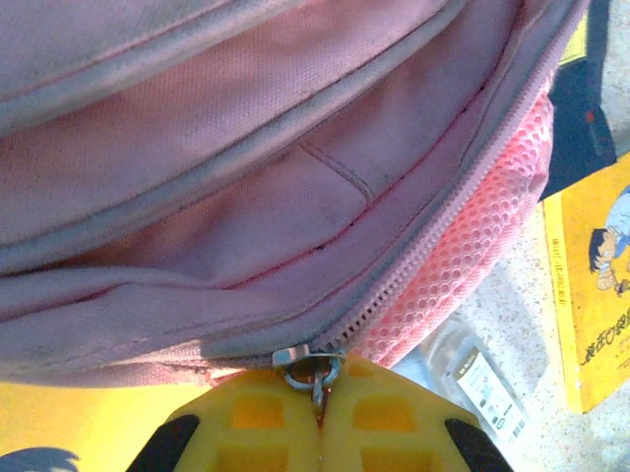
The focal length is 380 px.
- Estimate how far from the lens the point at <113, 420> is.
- approx. 149 millimetres
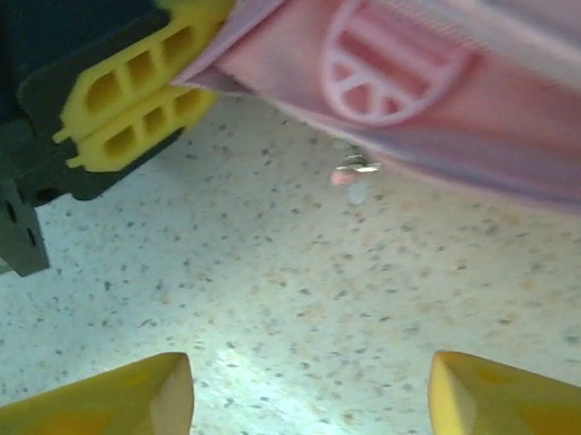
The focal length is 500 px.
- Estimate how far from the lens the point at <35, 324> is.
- approx. 230 millimetres
